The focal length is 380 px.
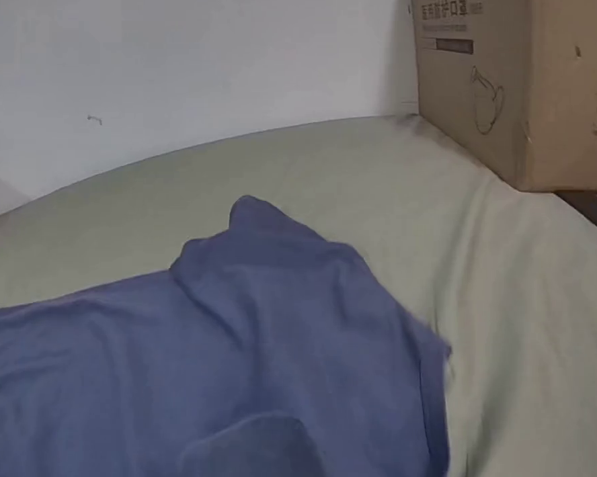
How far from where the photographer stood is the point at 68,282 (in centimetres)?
48.7

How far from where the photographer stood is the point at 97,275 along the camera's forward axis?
484 mm

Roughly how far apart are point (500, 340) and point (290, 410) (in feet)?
0.58

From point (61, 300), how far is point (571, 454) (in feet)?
1.85

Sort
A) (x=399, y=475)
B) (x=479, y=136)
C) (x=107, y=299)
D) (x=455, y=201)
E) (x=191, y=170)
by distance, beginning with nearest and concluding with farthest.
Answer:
(x=399, y=475) < (x=107, y=299) < (x=455, y=201) < (x=479, y=136) < (x=191, y=170)

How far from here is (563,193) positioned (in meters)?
0.52

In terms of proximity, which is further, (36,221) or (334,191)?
(36,221)

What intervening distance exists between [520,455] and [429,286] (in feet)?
0.60

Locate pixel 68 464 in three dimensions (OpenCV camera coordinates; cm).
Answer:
(-18.4, 16.2, 22.6)

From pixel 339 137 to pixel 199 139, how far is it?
446 mm

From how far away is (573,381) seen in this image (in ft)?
0.74

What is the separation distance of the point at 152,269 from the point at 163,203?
24.3 centimetres

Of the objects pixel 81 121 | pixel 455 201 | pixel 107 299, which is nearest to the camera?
pixel 107 299

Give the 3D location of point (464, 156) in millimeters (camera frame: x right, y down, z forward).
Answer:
(308, -168, 685)

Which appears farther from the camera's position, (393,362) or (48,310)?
(48,310)

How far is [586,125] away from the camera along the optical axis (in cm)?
47.7

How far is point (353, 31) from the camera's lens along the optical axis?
0.98 metres

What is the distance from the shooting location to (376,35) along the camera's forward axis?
38.68 inches

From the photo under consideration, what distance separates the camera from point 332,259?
0.39 meters

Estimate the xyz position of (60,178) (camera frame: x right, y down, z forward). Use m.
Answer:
(-0.773, -0.242, 1.121)

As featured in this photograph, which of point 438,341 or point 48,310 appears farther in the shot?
point 48,310

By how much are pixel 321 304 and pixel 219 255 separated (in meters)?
0.12

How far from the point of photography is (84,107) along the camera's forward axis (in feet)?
3.38
